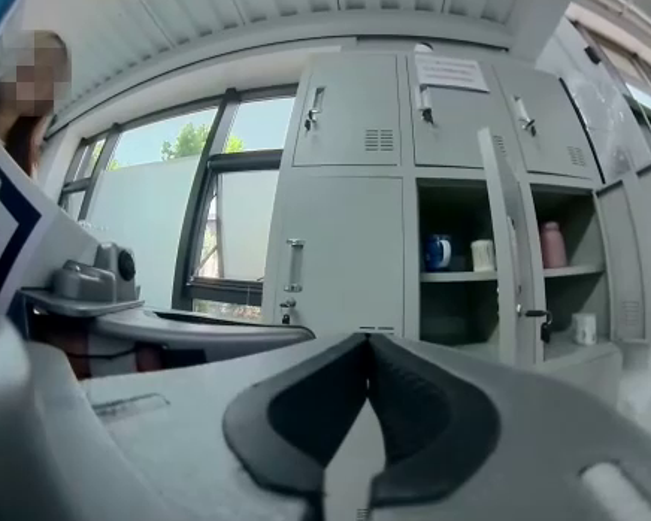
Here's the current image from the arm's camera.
Question: Which object, the locker bank @ (338,211) or the spot at (208,256), has more distance to the camera? Return JSON.
Answer: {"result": "spot at (208,256)"}

Question: From this vantage point, how far off is the spot at (411,282) in cm? Return JSON.
Answer: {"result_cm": 42.6}

Question: Would you say the spot at (453,38) sits under 40cm away from the camera? Return JSON.
Answer: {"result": false}

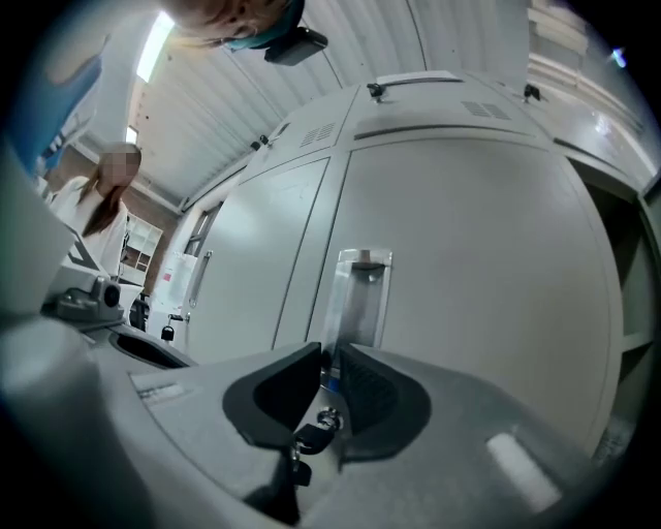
Question: Which object, the spot at (187,237) or the shiny metal bar handle @ (359,293), has more distance to the camera? Return JSON.
Answer: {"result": "spot at (187,237)"}

Question: From this vantage point, how far off is the spot at (312,259) in cm? Return JSON.
Answer: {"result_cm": 13.9}

Question: Would you say the spot at (262,215) sits under 10cm away from the camera? Return JSON.
Answer: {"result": false}

